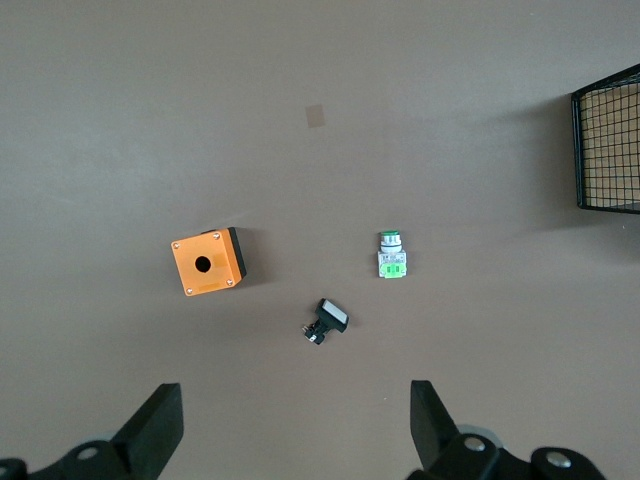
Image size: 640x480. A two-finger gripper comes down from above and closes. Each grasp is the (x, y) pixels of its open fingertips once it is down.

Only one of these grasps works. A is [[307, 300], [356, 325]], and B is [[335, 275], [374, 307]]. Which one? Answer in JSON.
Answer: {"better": "A", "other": "misses"}

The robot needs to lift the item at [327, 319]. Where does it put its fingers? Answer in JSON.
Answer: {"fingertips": [[311, 305], [352, 320]]}

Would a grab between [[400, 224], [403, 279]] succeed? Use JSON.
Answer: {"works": true}

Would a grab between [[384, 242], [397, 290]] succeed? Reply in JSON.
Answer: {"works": false, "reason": "finger_hits_object"}

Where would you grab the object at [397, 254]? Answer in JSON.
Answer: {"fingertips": [[370, 253], [410, 252]]}

